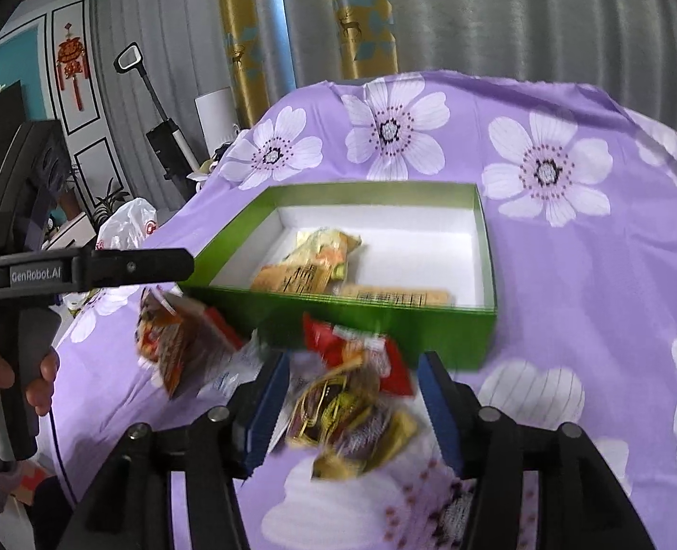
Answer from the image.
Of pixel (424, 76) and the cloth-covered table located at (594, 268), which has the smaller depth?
The cloth-covered table located at (594, 268).
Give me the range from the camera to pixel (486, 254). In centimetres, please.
20.6 cm.
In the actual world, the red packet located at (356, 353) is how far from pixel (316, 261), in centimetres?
13.5 cm.
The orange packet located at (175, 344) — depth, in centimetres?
22.3 cm.
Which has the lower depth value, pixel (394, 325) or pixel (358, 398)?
Pixel (358, 398).
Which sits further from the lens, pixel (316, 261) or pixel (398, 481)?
Pixel (316, 261).
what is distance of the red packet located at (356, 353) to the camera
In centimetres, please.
19.0 cm.
